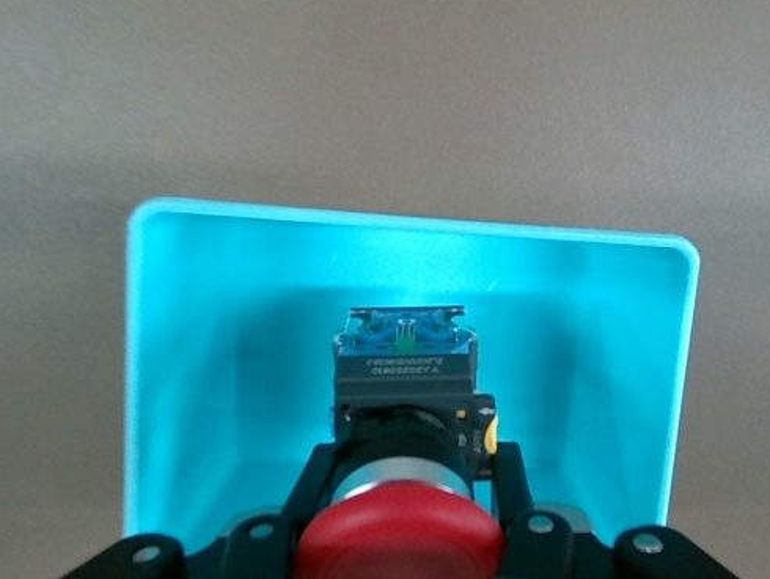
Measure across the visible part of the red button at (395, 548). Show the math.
True size ~ 3.6 cm
Endpoints: (297, 548), (503, 548)
Size in pixels = 503 - 297 = 206 px
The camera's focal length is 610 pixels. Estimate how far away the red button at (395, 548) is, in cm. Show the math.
Depth = focal length * true size / size in pixels = 610 * 3.6 / 206 = 10.7 cm
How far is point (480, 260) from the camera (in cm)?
22.3
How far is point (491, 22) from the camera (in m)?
0.21
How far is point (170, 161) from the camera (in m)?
0.21
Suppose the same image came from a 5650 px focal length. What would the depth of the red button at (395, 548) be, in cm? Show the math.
Depth = focal length * true size / size in pixels = 5650 * 3.6 / 206 = 98.7 cm
